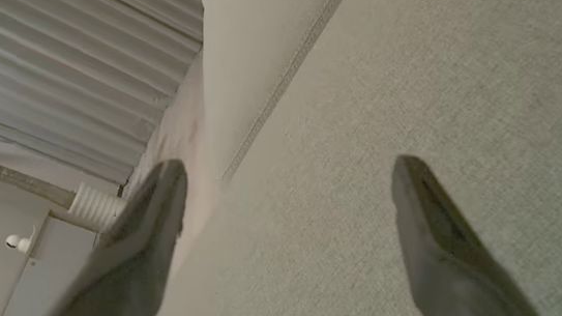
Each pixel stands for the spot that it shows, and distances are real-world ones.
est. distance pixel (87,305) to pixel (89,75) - 4.19m
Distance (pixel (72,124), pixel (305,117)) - 4.13m
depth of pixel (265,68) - 0.66m
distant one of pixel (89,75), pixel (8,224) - pixel (89,75)
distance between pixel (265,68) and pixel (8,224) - 3.24m
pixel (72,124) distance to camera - 4.12m
